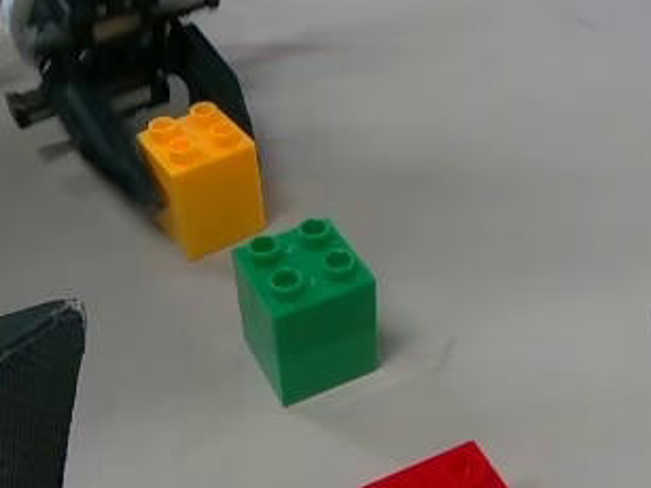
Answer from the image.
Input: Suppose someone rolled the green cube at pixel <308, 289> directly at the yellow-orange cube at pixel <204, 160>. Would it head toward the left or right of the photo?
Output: left
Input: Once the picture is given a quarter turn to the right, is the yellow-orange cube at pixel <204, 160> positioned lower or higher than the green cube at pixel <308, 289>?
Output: higher
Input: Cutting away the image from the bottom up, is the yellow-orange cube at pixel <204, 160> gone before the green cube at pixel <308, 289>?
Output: no
